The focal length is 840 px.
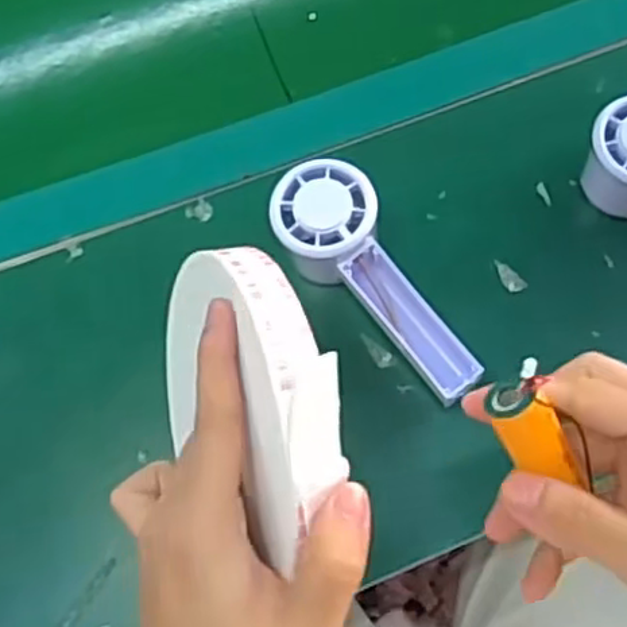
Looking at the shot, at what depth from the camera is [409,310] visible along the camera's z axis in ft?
1.515

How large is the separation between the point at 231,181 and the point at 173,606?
0.949 feet

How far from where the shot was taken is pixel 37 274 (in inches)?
20.95

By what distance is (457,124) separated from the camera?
0.513 metres

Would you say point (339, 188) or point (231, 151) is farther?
point (231, 151)

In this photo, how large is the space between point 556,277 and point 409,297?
99 millimetres

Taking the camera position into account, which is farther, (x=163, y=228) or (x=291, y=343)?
(x=163, y=228)

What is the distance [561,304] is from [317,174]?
0.163 m

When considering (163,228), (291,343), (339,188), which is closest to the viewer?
(291,343)

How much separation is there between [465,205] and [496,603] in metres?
0.323

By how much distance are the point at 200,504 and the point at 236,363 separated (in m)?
0.049

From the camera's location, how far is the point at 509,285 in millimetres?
493

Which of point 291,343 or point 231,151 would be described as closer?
point 291,343

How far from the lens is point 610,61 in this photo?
518 mm

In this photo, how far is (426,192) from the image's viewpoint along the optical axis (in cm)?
51.4

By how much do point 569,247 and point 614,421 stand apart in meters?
0.232

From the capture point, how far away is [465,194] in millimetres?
511

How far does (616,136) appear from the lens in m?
0.450

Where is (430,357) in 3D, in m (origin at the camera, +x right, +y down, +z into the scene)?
(0.065, 0.024, 0.458)

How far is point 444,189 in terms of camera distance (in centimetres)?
51.3

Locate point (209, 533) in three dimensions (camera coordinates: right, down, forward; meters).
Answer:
(-0.033, 0.073, 0.298)

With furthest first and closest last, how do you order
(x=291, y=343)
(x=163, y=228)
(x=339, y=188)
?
(x=163, y=228), (x=339, y=188), (x=291, y=343)

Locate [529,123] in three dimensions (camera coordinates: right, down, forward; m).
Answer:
(0.135, -0.120, 0.507)
